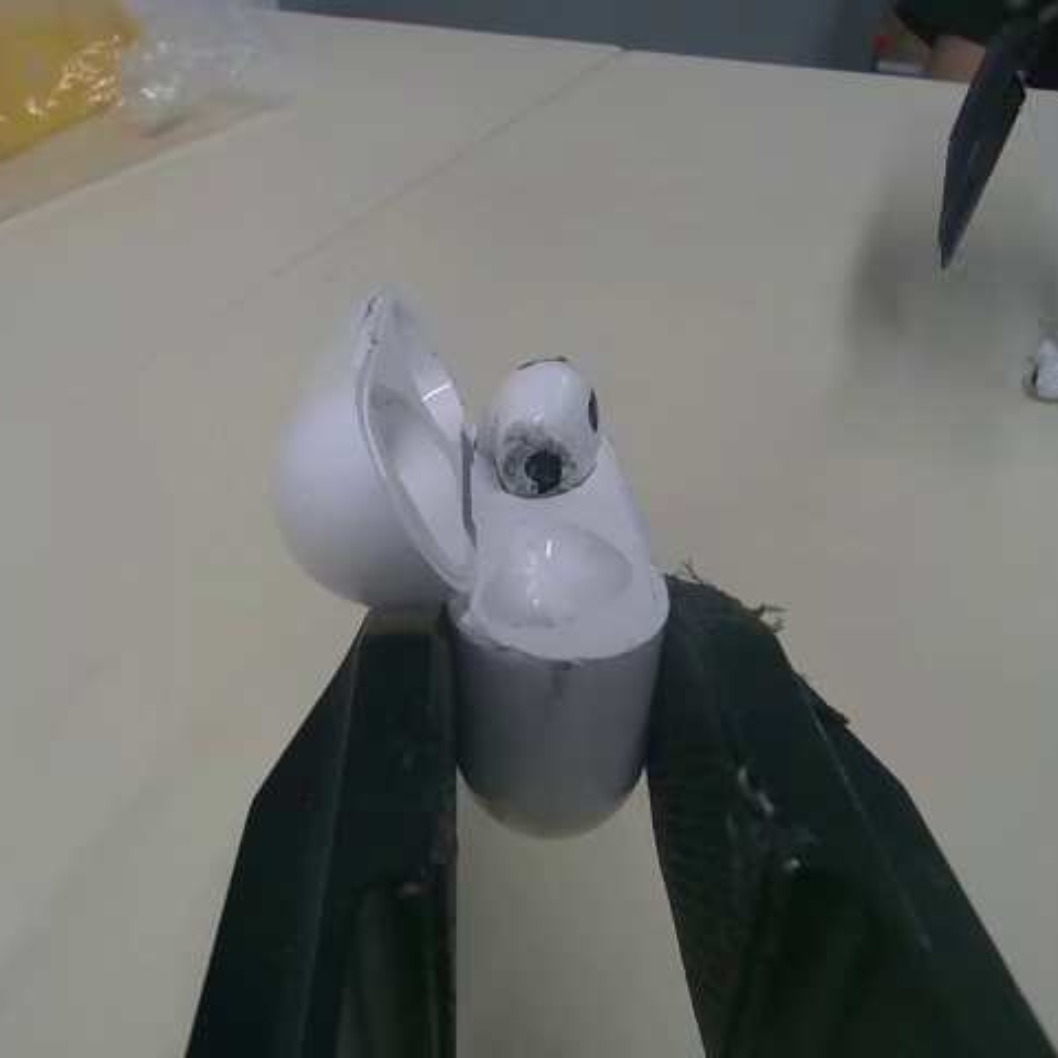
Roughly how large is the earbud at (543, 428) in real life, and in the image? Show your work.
Physical span: about 1.3 cm
Opposite edges: (479, 428), (598, 428)
Span in the image = 598 - 479 = 119 px
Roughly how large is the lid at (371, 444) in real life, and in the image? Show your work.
Physical span: about 2.9 cm
Opposite edges: (368, 305), (375, 607)
Span in the image = sqrt((375 - 368)^2 + (607 - 305)^2) = 302 px
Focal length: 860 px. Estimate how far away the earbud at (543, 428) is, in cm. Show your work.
Distance from the camera = focal length * physical span / span in the image = 860 * 1.3 / 119 = 9.4 cm
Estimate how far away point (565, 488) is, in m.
0.088
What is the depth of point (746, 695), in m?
0.067
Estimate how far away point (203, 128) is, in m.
0.478
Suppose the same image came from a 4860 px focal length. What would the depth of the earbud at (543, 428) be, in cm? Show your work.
Distance from the camera = focal length * physical span / span in the image = 4860 * 1.3 / 119 = 53.1 cm
